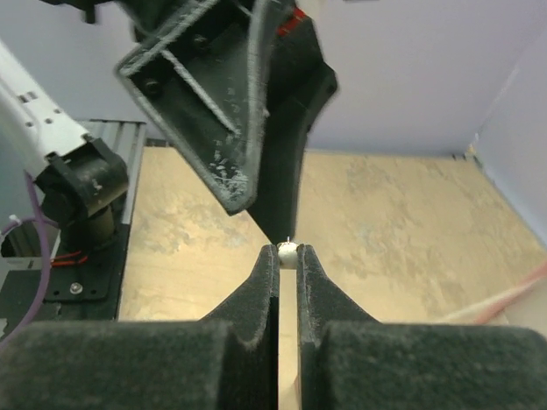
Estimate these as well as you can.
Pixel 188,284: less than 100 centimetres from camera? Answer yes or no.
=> Yes.
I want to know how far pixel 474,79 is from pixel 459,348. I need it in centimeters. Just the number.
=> 88.4
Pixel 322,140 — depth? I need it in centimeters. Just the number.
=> 82.2
